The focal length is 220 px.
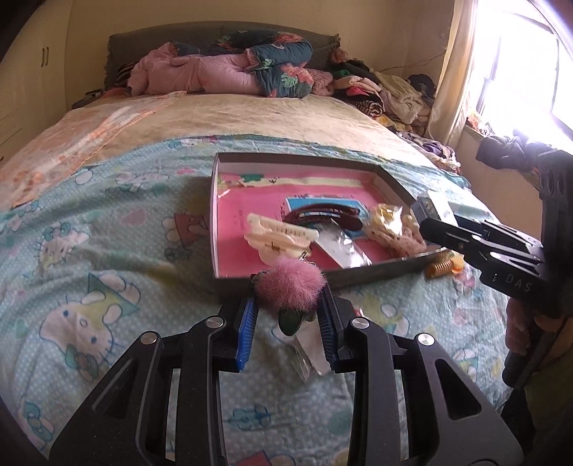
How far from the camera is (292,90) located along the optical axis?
104.3 centimetres

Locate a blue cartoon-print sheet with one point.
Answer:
[107,251]

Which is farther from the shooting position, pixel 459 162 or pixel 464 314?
pixel 459 162

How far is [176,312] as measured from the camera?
15.9 centimetres

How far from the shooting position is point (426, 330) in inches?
7.10

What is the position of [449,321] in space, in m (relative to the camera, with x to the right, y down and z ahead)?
(0.196, 0.111, 0.193)

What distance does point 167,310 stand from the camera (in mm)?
158

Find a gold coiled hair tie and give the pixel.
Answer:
(439, 267)

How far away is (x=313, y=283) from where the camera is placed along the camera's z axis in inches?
3.98

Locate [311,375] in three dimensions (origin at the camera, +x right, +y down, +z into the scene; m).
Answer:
(0.020, 0.113, 0.142)

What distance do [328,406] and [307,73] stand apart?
1.338 meters

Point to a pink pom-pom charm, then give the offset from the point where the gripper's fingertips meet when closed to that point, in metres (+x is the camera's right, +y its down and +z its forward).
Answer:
[290, 283], offset (0.002, -0.010, -0.033)

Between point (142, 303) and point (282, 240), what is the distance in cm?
14.4

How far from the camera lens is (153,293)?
16.5 centimetres

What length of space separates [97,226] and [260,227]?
21.9cm

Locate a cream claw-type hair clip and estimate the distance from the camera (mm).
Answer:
(279, 237), 208 mm

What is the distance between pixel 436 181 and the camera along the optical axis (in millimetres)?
526

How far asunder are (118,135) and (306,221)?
1.824 ft

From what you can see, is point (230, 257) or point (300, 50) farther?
point (300, 50)

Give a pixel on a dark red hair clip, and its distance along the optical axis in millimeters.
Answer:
(322, 217), 266 millimeters

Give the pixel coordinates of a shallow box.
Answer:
(217,215)

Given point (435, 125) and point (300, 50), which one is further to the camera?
point (435, 125)

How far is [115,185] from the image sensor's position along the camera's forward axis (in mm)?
265
